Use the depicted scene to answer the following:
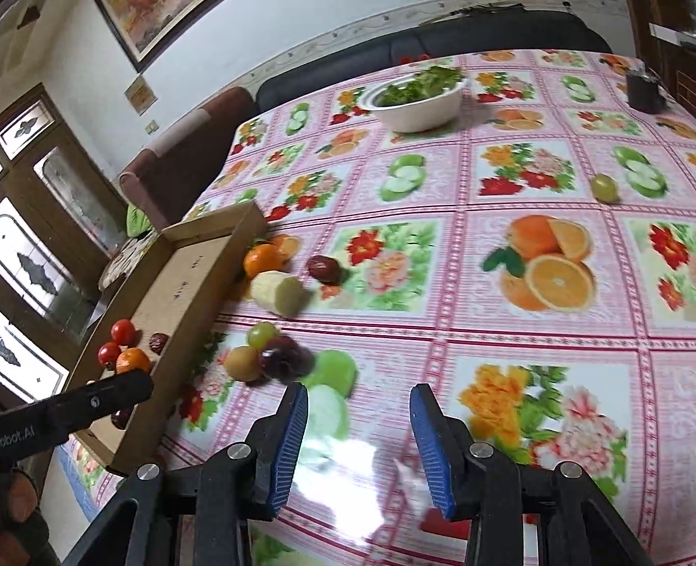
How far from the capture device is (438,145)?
1.062ft

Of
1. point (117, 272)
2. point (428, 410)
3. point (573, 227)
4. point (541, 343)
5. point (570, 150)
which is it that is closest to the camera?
point (428, 410)

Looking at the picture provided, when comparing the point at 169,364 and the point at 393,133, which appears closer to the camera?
the point at 169,364

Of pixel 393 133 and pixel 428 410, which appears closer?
pixel 428 410

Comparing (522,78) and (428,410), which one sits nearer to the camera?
(428,410)

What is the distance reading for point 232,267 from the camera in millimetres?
292

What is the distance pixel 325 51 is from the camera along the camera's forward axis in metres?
1.41

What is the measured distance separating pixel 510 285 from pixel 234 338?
0.686ft

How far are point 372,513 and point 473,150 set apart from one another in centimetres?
32.6

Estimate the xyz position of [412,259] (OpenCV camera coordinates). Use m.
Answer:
(0.046, -0.017, 0.224)

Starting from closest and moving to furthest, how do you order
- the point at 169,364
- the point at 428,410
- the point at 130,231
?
the point at 428,410
the point at 169,364
the point at 130,231

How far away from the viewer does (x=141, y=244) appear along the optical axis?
1990 mm

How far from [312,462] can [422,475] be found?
60mm

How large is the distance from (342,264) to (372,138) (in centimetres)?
25.0

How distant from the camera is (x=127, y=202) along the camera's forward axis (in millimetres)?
2741

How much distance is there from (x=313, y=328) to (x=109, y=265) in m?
2.84

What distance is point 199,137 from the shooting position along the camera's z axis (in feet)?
4.51

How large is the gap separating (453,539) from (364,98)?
0.47 meters

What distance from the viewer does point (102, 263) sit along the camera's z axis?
2477 mm

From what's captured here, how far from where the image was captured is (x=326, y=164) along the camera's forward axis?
39.8cm

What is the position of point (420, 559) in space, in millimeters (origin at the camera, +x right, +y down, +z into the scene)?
(31, 117, 93)

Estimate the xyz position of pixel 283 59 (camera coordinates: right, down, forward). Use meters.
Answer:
(-0.380, -1.329, 1.490)

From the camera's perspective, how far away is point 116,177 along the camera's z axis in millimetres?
2536
